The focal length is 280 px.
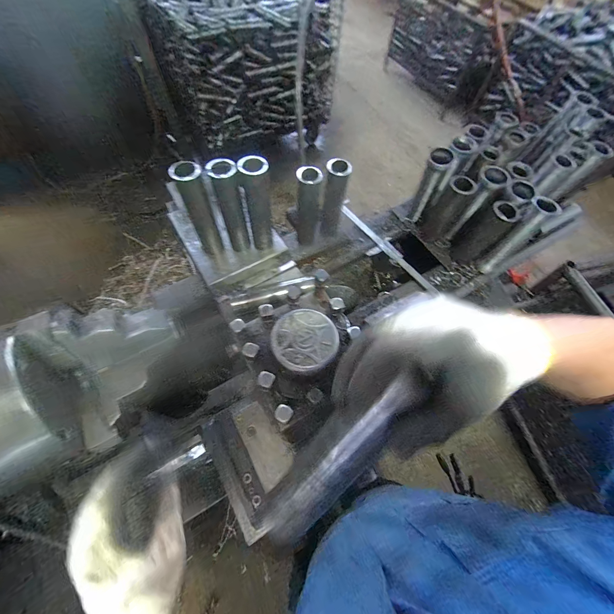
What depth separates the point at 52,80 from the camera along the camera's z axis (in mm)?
1474

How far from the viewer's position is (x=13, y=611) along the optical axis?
1.149ft

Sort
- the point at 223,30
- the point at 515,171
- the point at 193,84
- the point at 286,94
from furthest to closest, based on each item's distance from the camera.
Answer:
the point at 286,94 → the point at 193,84 → the point at 223,30 → the point at 515,171

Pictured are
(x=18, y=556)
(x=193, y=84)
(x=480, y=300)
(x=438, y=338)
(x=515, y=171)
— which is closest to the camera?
(x=438, y=338)

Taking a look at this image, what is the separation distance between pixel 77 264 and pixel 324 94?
6.665 feet

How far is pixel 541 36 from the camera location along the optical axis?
172.3 cm

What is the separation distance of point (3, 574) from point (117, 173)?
6.719 feet

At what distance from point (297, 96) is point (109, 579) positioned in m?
2.222

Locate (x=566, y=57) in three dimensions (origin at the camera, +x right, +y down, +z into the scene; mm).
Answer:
(1513, -1455, 1621)

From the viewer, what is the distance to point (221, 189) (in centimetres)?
47.1

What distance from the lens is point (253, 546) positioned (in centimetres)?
41.2

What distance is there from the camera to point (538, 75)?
1.807 meters

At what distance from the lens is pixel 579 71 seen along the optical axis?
5.324 feet

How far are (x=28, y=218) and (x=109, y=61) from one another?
102.0cm

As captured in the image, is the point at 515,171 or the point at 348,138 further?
the point at 348,138

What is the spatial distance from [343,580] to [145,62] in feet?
7.633

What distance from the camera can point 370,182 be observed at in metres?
2.055

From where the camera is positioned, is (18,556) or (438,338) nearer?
(438,338)

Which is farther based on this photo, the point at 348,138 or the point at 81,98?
the point at 348,138

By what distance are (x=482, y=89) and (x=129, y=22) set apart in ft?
7.687

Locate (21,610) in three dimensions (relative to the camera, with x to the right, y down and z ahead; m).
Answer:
(-0.365, 0.388, 0.356)

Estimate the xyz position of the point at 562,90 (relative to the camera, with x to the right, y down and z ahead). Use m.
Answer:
(1.612, -1.361, 1.754)

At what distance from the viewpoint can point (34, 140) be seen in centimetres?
154.1
